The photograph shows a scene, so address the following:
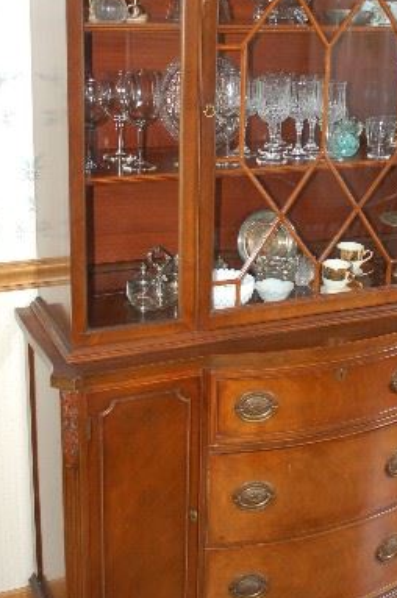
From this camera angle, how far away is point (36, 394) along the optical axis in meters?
2.10

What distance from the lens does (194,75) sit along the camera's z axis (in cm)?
167

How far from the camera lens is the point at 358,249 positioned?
6.51ft

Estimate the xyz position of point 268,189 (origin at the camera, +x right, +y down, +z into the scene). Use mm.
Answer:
(146, -230, 1855)

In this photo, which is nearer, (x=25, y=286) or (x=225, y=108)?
(x=225, y=108)

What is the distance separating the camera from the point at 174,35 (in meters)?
1.67

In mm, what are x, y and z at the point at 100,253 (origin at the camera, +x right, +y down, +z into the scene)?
(-213, -100, 1957)

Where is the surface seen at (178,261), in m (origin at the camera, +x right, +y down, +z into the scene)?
(-0.04, -0.08, 1.82)

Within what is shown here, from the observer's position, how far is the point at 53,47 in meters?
1.67

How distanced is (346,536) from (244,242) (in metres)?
0.73

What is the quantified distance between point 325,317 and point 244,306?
20cm

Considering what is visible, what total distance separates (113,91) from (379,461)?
103cm

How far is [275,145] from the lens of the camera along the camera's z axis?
188cm

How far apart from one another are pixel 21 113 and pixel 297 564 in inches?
46.9

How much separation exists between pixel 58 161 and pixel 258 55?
0.46 m

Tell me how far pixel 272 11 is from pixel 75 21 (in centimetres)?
41

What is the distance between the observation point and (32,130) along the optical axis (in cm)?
198

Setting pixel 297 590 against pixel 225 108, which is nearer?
pixel 225 108

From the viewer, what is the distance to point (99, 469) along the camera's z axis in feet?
6.11

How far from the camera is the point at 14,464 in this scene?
7.50 feet
